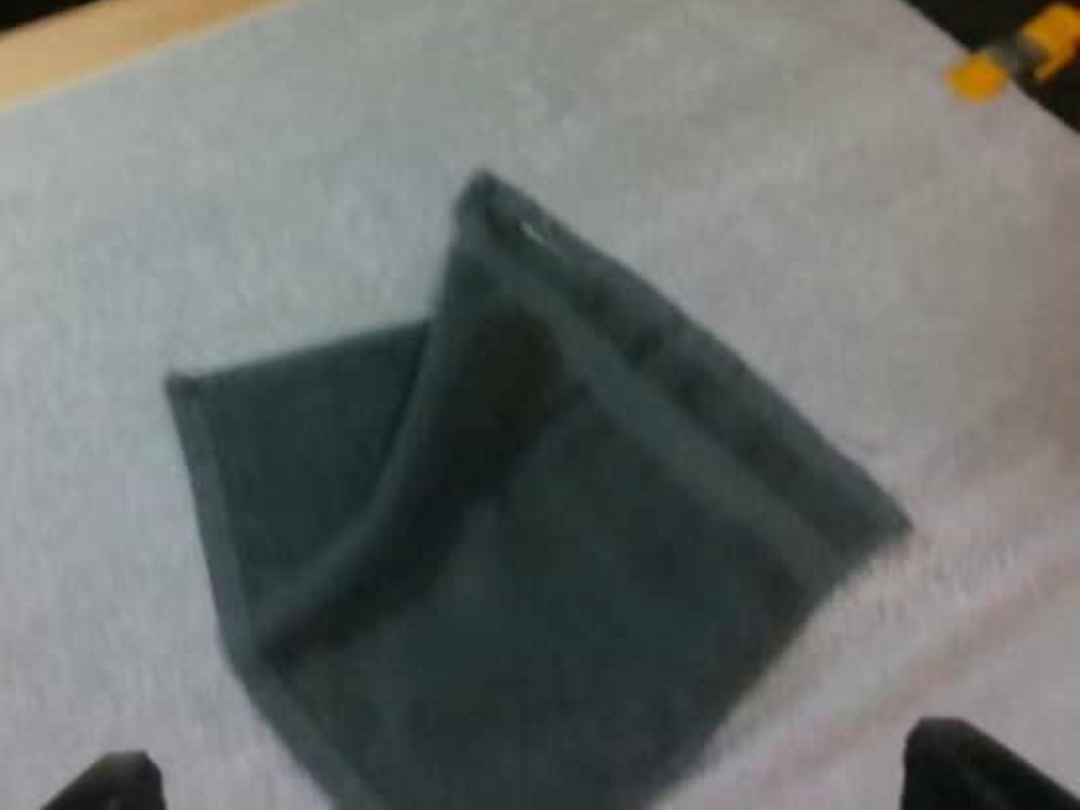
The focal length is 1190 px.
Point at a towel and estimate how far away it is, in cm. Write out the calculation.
Position in the image: (533, 519)
Edges: (276, 731), (676, 310)
Span in the image = √((676 − 276)² + (731 − 310)²) = 581 px
Actual span ≈ 24.8 cm
Depth = focal length × actual span ÷ span in the image = 1190 × 24.8 ÷ 581 = 50.8 cm
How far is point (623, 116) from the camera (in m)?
0.597
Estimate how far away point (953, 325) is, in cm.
56.0
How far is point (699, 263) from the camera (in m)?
0.557
